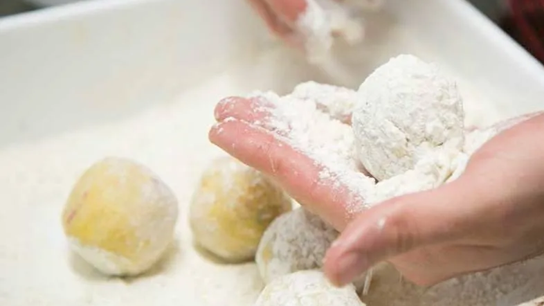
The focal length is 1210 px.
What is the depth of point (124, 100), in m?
0.637
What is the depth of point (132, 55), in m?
0.635
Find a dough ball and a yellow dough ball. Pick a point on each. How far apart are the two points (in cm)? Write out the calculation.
Dough ball: pixel (405, 117), depth ≈ 49.6 cm
Yellow dough ball: pixel (120, 217), depth ≈ 52.9 cm
Difference across the image ≈ 13.0 cm
Depth difference = 52.9 - 49.6 = 3.3 cm
Total distance = sqrt(difference across the image^2 + depth difference^2) = sqrt(13.0^2 + 3.3^2) = 13.4 cm
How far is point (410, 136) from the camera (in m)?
0.496
